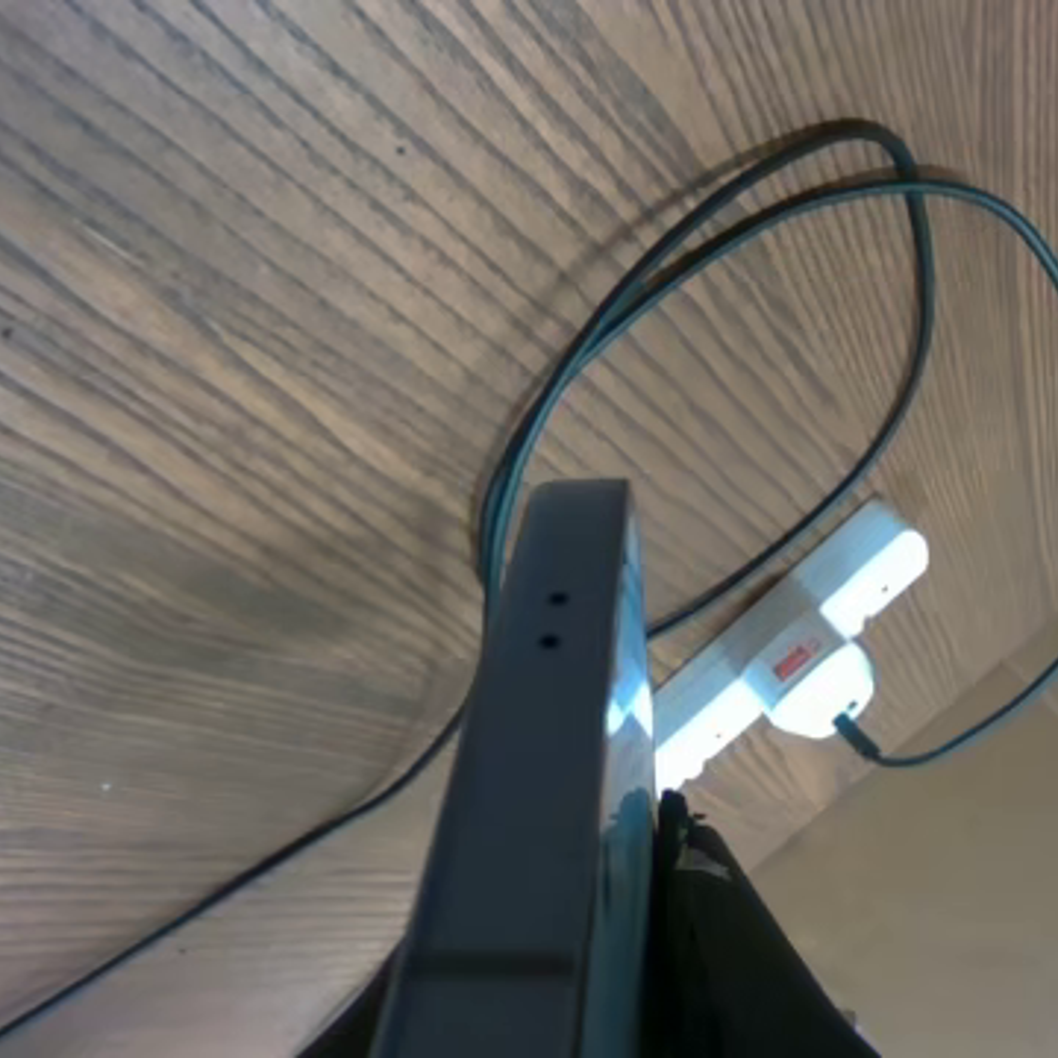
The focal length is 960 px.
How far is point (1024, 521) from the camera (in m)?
0.58
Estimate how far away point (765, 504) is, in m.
0.40
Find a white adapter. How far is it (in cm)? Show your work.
Position in the image: (786, 665)
Opposite edges: (747, 613), (837, 713)
Apparent size = sqrt((837 - 747)^2 + (713 - 613)^2) = 135 px
Actual size: about 6.0 cm
Distance from the camera = focal length * actual size / apparent size = 960 * 6.0 / 135 = 42.7 cm
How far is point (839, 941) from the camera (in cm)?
75.2
